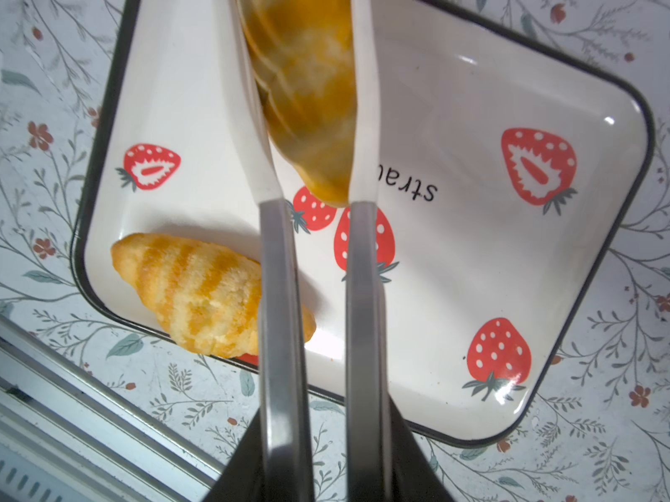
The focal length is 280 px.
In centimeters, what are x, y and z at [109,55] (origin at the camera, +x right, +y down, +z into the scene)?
(-15.8, -12.8, 19.0)

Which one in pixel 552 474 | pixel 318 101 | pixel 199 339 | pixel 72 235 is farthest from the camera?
pixel 552 474

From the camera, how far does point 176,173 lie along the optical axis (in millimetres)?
200

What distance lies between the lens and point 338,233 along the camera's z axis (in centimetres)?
21.0

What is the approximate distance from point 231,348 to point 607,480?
1.093 feet

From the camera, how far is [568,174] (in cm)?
20.4

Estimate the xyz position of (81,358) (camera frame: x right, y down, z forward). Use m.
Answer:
(-0.206, 0.082, 0.226)

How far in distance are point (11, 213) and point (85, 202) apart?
0.245 ft

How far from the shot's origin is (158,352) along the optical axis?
0.740 ft

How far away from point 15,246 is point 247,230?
18.1cm

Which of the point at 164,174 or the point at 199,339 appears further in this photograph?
the point at 164,174

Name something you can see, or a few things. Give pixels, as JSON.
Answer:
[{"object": "striped golden croissant", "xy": [307, 113]}]

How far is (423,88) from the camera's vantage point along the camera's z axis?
0.194 m

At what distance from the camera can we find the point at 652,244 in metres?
0.218

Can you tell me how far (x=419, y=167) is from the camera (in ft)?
0.666

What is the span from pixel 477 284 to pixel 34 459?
390mm

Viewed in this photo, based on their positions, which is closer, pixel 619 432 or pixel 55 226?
pixel 55 226

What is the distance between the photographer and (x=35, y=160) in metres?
0.200
